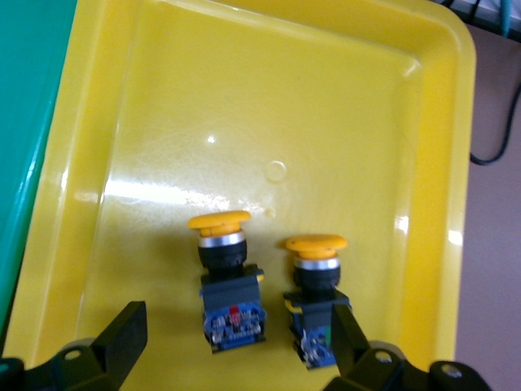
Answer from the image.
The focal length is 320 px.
distance from fingertips to the yellow-capped button at (223, 223) in cm? No need to be exact. Answer in JSON.
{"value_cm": 5}
In the wrist camera image, what side-to-side and up-down translation aligns the tool tip with the yellow tray at (313, 116) in cm? No need to be exact. Answer in JSON. Positive means right and down.
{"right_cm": 5, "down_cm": -11}
How far forward along the approach axis does the yellow tray at (313, 116) sit relative to the gripper's fingertips in cm? No need to be exact. Answer in JSON.
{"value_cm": 8}
